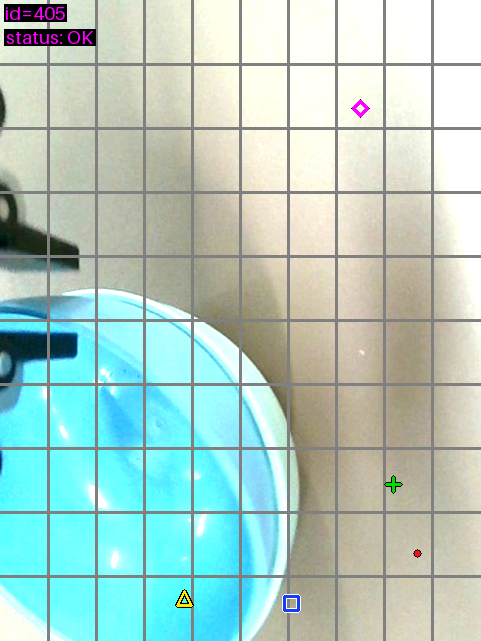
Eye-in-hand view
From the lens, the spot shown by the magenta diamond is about 19.2 cm away.
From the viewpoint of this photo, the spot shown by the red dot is 19.4 cm away.
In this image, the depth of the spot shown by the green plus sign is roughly 19.6 cm.
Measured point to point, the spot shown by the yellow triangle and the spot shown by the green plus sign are 8.5 cm apart.
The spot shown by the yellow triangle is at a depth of 18.8 cm.
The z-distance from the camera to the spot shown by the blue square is 21.7 cm.
